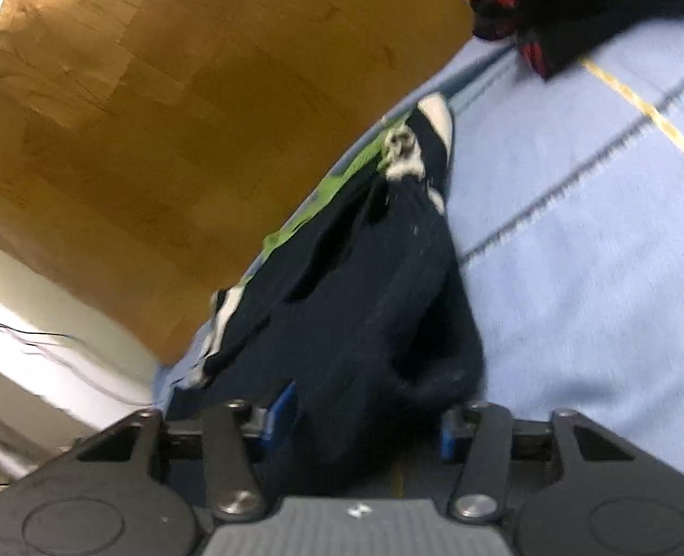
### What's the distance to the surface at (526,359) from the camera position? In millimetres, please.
The camera is 133 mm from the surface at (526,359).

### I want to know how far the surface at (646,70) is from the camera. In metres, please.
Estimated at 0.150 m.

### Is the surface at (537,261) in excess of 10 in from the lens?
No.

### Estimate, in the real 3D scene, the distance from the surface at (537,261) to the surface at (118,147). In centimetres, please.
They're about 51.3 cm apart.

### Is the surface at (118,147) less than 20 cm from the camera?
No.

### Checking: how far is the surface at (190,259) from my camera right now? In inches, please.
It's 21.1 in away.

